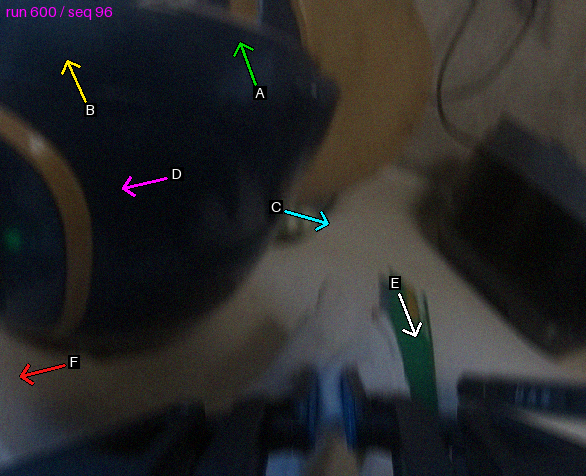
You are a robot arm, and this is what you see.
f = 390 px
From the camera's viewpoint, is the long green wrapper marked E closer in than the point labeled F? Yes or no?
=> No
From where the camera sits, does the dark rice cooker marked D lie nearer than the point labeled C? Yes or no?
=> Yes
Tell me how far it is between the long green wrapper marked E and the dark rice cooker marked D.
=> 274 mm
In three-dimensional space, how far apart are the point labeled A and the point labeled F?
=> 191 mm
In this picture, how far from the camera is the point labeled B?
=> 97 mm
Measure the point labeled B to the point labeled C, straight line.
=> 400 mm
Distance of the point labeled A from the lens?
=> 122 mm
